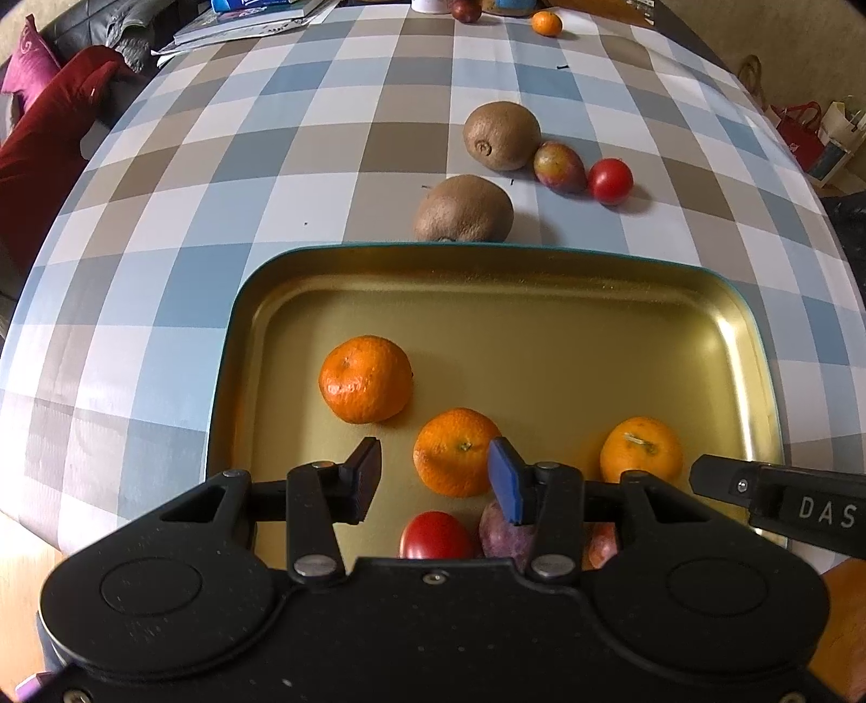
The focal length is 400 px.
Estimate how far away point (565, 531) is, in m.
0.070
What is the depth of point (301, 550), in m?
0.063
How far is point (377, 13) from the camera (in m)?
0.400
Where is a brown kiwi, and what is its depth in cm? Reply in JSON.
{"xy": [467, 208], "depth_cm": 20.7}
